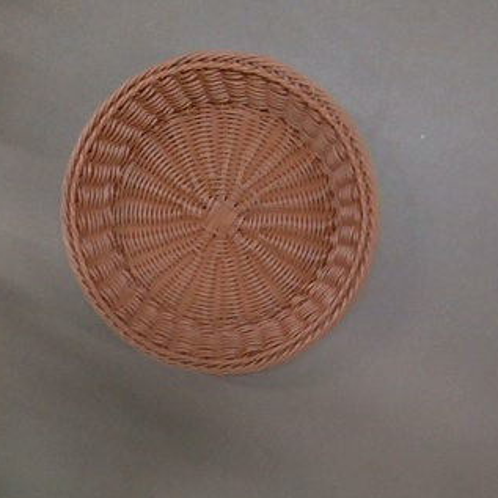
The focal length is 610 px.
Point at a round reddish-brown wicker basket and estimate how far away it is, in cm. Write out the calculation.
Position in the image: (220, 189)
Edge pixels: (219, 54), (219, 373)
Span in the image = 373 - 54 = 319 px
Physical span ~ 29.0 cm
Depth = focal length * physical span / span in the image = 610 * 29.0 / 319 = 55.5 cm
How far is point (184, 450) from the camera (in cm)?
66.6
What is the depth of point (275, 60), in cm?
53.2
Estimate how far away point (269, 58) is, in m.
0.53
